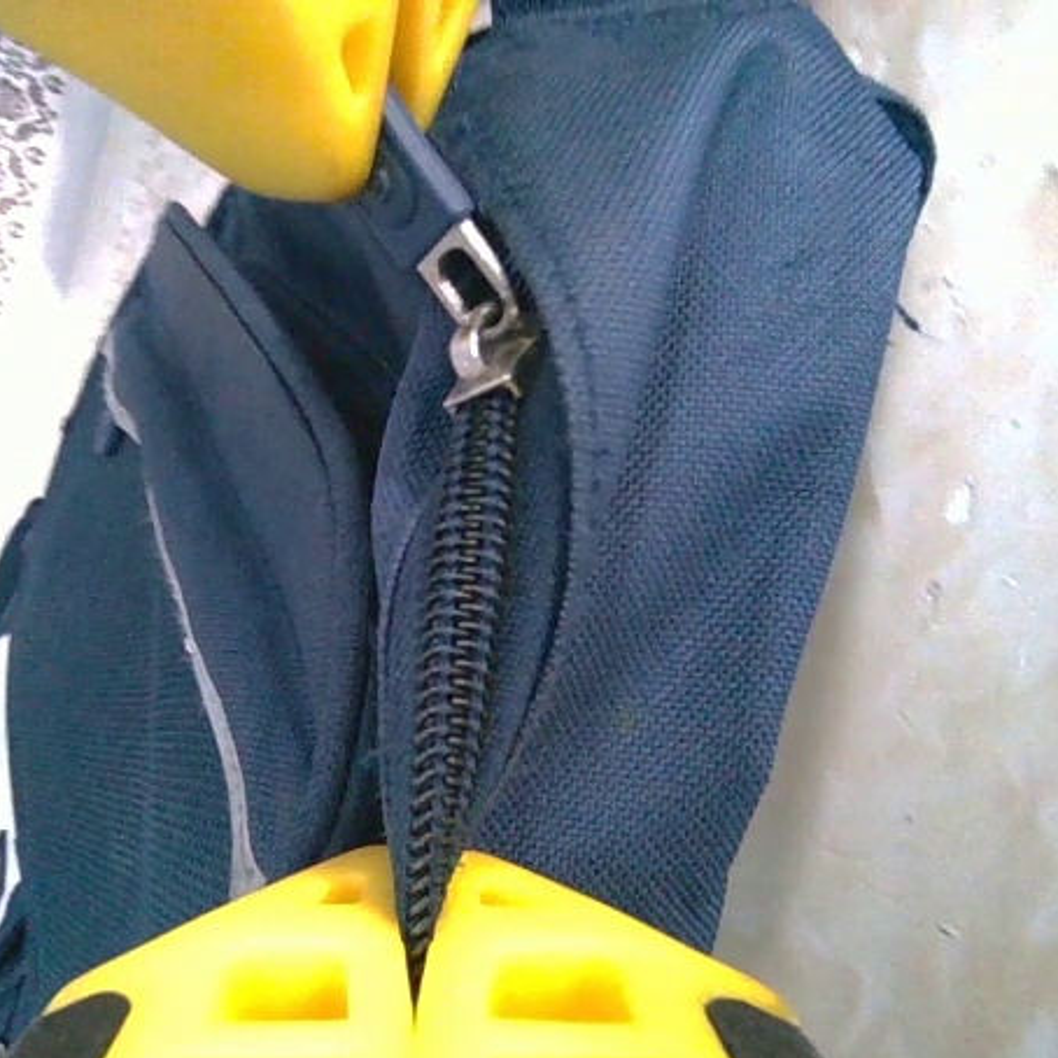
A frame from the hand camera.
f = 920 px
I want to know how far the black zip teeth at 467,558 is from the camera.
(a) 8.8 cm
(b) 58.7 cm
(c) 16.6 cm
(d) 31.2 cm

a

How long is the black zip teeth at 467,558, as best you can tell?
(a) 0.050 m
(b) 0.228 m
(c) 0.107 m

a

